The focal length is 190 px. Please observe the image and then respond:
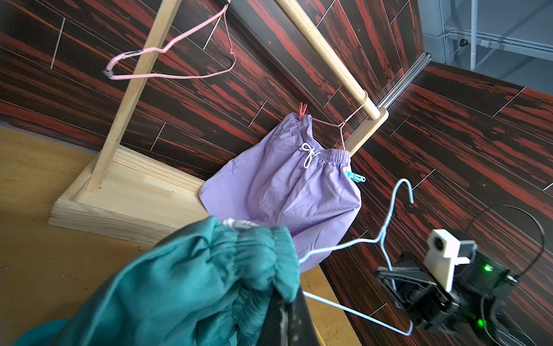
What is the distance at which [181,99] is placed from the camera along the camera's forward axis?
0.55 metres

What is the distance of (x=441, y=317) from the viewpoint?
289 mm

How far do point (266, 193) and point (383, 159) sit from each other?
560mm

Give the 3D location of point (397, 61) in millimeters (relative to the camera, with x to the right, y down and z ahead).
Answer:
(464, -433, 789)

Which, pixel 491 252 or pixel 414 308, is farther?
pixel 491 252

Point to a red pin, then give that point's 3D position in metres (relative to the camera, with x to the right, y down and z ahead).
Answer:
(302,109), at (0.063, -0.201, 0.636)

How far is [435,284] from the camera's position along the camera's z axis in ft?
0.99

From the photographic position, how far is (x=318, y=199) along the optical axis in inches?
19.67

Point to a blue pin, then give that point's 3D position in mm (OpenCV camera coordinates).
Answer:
[355, 178], at (180, 7, 482)

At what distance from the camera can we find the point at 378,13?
0.63 metres

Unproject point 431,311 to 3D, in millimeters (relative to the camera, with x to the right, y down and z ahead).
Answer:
(226, 195, 297)

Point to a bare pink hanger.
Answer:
(132, 53)

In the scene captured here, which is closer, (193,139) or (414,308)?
(414,308)

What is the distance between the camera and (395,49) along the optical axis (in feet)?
2.45

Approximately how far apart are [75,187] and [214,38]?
1.440 feet

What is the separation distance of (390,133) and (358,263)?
54.0cm

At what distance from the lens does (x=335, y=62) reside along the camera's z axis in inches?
16.96

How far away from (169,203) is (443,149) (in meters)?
0.94

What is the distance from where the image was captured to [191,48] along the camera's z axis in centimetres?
48.4

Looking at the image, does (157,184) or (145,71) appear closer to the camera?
(145,71)
